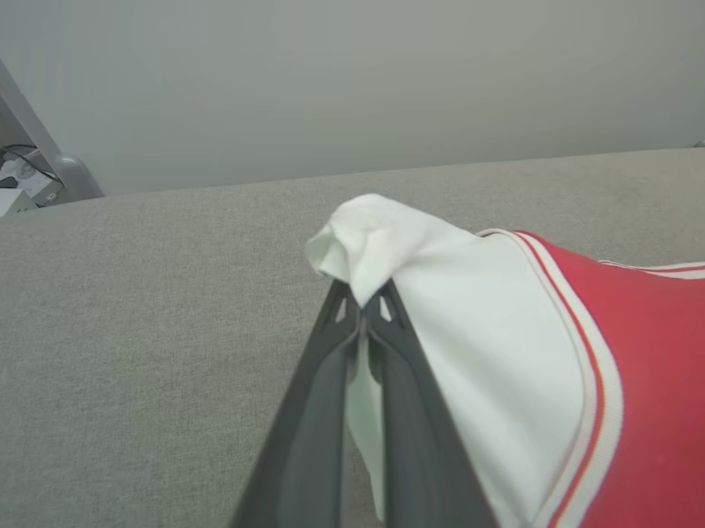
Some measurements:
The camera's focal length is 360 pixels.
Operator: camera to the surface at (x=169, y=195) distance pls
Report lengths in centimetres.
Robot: 34.2 centimetres
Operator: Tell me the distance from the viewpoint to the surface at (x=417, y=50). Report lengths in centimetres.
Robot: 46.9 centimetres
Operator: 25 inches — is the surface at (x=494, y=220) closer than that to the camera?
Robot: yes
